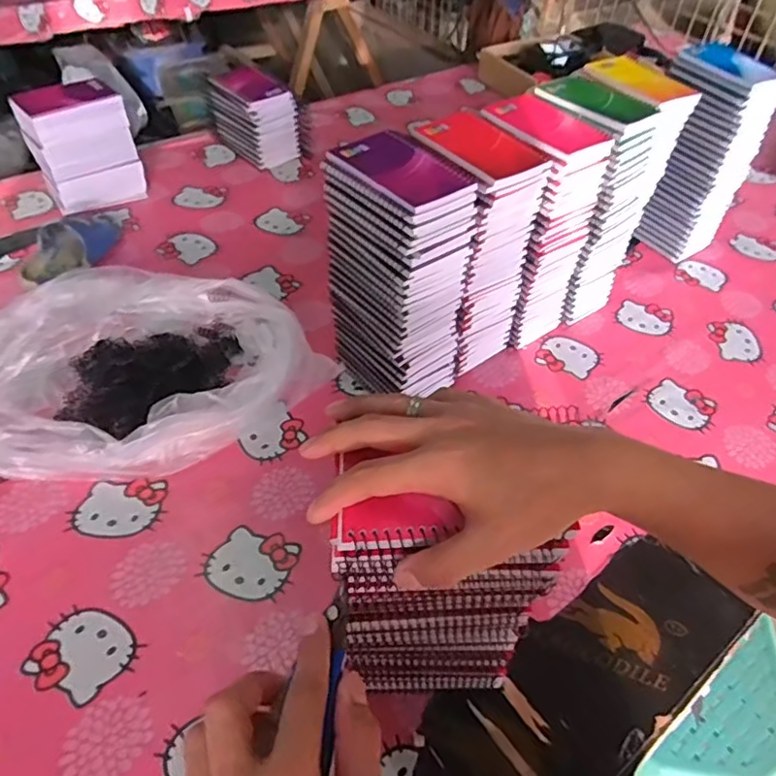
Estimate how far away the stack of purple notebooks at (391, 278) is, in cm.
67.2
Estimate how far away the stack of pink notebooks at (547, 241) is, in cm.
75.9
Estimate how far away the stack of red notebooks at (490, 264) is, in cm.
71.7
